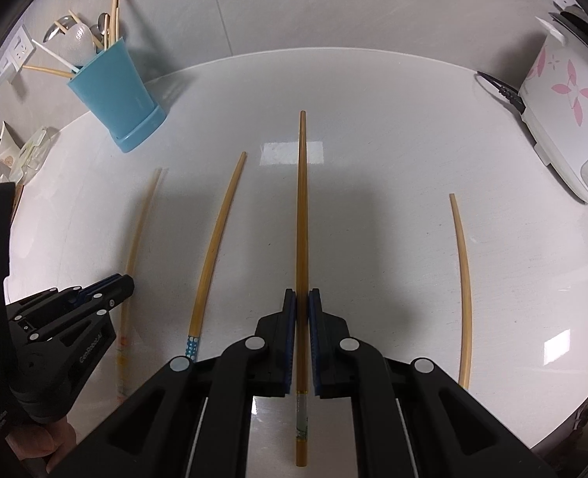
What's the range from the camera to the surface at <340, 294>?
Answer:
approximately 162 mm
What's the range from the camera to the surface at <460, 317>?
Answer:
approximately 144 mm
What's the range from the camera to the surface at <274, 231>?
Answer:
approximately 183 mm
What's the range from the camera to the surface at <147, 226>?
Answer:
approximately 198 mm
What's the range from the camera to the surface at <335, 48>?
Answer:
approximately 276 mm
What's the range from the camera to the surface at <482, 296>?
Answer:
approximately 146 mm
